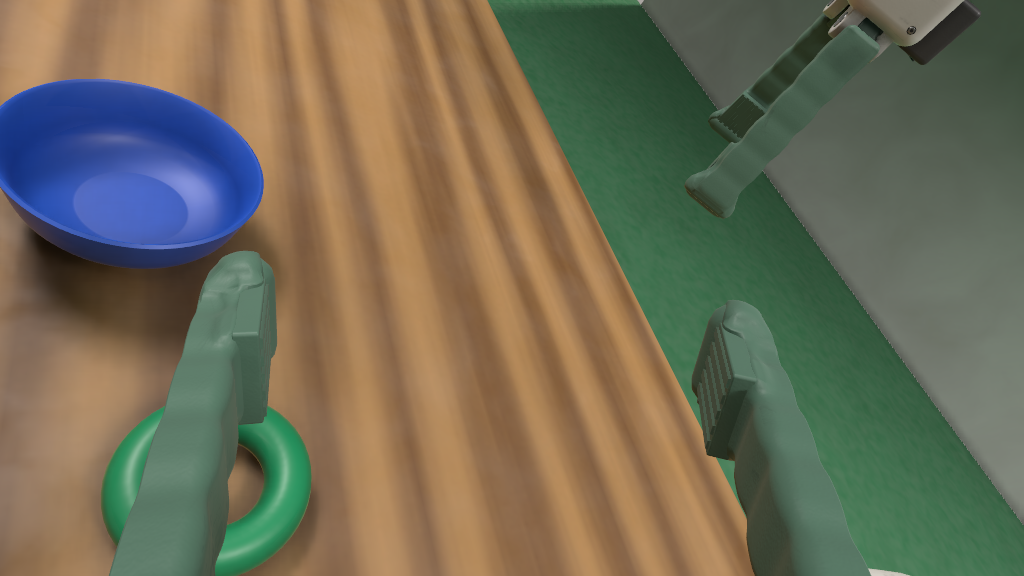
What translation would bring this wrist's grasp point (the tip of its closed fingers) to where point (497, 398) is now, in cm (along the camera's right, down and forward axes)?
(-0.3, 5.0, 14.6)

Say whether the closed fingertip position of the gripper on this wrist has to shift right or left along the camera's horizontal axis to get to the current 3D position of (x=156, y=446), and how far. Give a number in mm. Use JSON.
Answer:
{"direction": "left", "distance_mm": 54}

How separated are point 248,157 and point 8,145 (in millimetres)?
89

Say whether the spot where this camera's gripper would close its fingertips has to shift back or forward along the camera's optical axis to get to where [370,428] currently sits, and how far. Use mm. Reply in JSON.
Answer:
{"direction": "forward", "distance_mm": 96}

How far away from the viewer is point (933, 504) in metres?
2.19

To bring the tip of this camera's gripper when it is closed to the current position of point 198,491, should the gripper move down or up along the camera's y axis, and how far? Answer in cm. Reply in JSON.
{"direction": "down", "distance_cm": 2.1}

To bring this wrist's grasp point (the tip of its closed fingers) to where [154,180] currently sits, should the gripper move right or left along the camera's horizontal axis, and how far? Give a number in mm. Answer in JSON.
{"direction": "left", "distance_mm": 169}

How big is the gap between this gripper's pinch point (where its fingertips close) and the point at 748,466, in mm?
79

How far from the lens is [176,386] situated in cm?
11.2

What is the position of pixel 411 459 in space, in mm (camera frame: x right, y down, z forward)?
(-47, 80, 274)

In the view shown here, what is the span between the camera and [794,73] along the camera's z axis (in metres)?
0.43

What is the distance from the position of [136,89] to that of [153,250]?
97mm

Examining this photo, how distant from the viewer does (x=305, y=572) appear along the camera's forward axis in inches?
8.78

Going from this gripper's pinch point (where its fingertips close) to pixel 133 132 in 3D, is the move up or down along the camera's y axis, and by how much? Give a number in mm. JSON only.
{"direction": "up", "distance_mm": 86}

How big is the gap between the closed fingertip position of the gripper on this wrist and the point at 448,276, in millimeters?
188

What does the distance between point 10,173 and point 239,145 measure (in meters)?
0.09

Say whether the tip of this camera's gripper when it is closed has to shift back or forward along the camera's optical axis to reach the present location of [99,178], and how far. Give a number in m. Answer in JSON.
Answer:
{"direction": "forward", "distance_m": 0.094}

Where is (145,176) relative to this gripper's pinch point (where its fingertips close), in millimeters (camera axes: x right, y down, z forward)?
(-172, -65, 108)

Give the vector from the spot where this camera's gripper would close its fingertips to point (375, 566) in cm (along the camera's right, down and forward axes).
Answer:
(-5.0, 10.2, 6.1)

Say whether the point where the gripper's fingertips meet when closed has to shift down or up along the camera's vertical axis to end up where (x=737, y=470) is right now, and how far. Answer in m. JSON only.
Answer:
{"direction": "down", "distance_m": 0.032}
